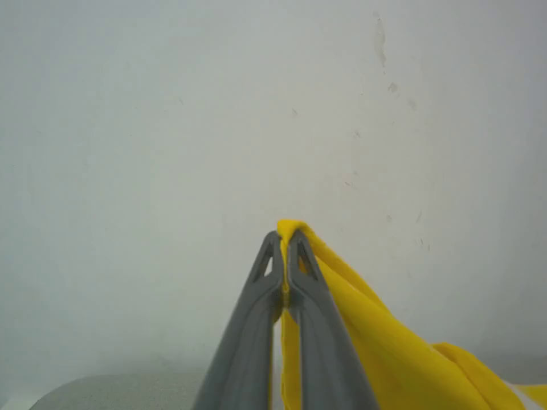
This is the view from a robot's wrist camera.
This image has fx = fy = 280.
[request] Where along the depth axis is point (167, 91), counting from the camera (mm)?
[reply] Depth: 499 mm.
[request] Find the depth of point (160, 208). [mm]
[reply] Its depth is about 546 mm.
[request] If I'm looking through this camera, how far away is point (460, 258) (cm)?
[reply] It's 57.6 cm away.
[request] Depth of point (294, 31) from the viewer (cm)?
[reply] It's 48.1 cm away.
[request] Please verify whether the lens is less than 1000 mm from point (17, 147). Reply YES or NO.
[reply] YES
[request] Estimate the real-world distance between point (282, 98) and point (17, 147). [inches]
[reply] Estimated: 18.8 in.
